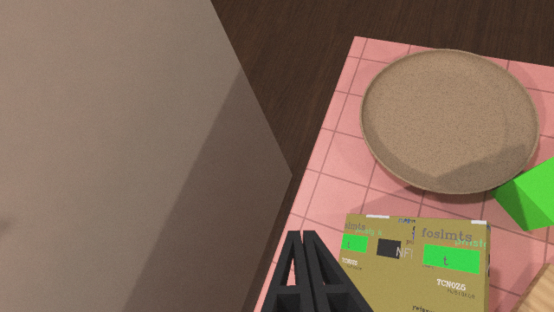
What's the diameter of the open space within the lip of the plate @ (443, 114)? roughly 0.168 meters
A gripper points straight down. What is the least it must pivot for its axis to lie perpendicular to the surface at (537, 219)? roughly 90 deg
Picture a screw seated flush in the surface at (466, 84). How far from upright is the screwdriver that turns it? roughly 0 deg
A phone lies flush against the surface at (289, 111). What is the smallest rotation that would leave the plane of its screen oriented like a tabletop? roughly 0 deg
